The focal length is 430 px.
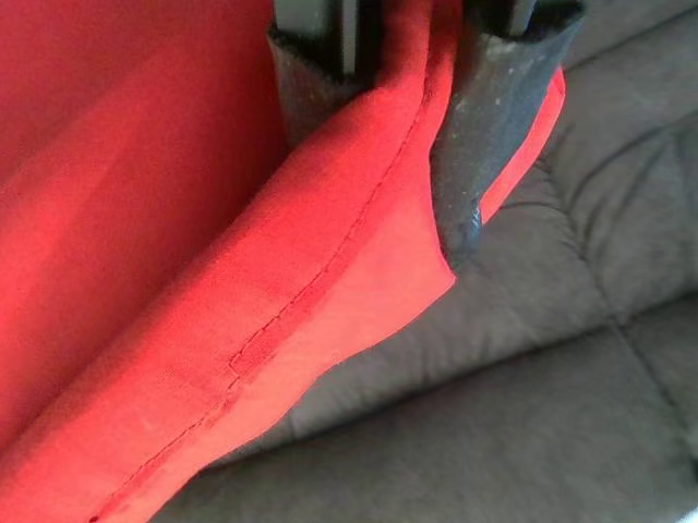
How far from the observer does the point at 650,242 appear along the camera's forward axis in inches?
20.15

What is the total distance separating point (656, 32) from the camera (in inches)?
20.84

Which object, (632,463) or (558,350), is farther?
(558,350)

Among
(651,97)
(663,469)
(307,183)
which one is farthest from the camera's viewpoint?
(651,97)

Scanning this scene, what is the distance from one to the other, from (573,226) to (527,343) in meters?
0.163

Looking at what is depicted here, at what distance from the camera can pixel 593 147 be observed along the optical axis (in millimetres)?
545

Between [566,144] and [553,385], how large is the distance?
308 millimetres

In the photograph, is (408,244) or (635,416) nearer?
(408,244)

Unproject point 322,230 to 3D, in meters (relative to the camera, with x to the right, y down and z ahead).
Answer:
(-0.004, -0.005, 0.059)

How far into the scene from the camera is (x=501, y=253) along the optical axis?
1.790ft

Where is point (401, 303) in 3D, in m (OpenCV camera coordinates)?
(0.009, 0.007, 0.081)

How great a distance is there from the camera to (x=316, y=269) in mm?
61

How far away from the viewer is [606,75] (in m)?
0.541

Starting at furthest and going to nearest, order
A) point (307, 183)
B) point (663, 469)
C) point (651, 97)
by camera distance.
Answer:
1. point (651, 97)
2. point (663, 469)
3. point (307, 183)

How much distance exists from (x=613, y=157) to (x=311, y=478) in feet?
1.783

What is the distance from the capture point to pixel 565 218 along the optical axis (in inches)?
21.67

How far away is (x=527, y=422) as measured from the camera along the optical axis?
0.470 meters

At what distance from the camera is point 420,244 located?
70 mm

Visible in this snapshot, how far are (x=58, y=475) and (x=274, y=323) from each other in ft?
0.149

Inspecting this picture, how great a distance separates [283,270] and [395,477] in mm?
484

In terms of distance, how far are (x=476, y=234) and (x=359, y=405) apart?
0.497 m

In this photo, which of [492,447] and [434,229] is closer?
[434,229]

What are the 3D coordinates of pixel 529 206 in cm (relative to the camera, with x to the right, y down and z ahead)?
(23.0, -7.7, 55.6)
